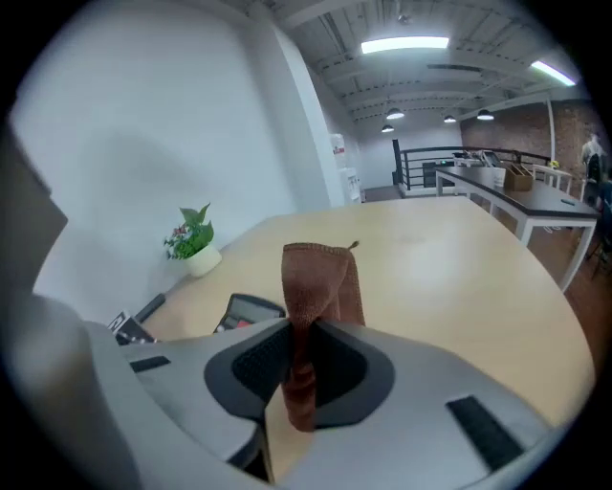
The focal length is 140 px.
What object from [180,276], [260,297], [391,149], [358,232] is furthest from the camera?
[391,149]

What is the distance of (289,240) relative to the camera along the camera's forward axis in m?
0.467

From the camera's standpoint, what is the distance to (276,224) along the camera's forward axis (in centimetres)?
67.2

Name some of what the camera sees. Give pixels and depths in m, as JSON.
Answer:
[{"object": "cloth", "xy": [320, 278], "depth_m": 0.099}, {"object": "calculator", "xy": [251, 311], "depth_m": 0.191}]

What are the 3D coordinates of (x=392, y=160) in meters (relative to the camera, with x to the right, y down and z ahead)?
(3.244, -3.109, 4.401)

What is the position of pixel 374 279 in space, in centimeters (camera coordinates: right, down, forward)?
(11.9, 6.1, 22.8)

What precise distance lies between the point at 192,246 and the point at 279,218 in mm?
447

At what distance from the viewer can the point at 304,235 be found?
46.7 cm

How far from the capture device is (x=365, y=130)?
420.4 centimetres

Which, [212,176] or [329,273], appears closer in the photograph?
[329,273]

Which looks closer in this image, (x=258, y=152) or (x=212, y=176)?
(x=212, y=176)

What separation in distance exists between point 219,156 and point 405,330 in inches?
36.00

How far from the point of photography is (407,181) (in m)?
2.636

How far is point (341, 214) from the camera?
537 mm

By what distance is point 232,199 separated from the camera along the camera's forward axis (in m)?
0.683

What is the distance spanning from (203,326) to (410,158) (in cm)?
543.4

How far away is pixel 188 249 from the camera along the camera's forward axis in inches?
15.49

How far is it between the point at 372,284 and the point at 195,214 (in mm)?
540
